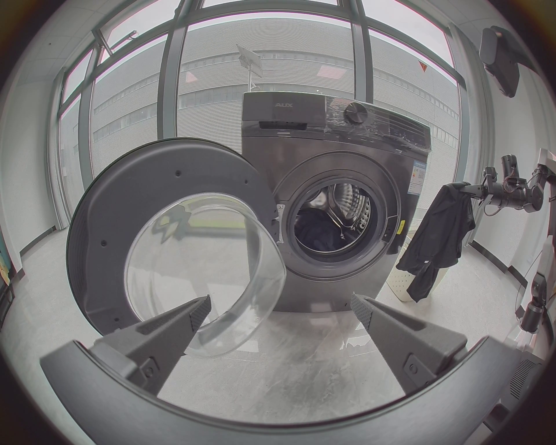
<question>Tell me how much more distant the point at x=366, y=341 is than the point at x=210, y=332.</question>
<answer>It's 22.9 centimeters farther away.</answer>
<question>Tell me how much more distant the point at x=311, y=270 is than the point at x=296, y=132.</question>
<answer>It's 18.9 centimeters farther away.</answer>
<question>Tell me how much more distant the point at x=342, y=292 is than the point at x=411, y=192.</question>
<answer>It's 18.9 centimeters farther away.</answer>
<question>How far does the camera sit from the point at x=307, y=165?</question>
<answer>It's about 38.6 centimeters away.</answer>
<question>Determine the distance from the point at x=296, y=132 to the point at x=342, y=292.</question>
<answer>approx 62.2 centimeters</answer>
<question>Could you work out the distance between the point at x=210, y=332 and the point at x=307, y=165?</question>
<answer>About 46.5 centimeters.</answer>
